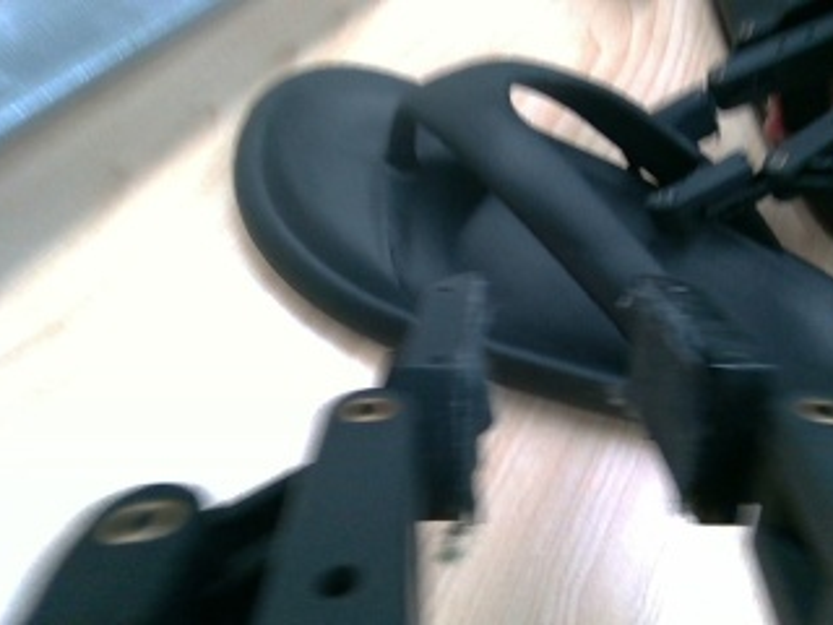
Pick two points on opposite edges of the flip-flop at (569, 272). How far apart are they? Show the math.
True span ≈ 11.3 cm
Edge pixels: (531, 389), (627, 102)
Span in the image = sqrt((627 - 531)^2 + (389 - 102)^2) = 303 px
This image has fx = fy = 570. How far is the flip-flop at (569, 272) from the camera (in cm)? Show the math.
Depth = focal length * true span / span in the image = 570 * 11.3 / 303 = 21.3 cm
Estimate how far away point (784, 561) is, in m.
0.067
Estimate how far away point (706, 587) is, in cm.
20.1
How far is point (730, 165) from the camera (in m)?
0.205
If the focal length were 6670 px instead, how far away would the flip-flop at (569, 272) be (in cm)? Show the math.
Depth = focal length * true span / span in the image = 6670 * 11.3 / 303 = 248.7 cm
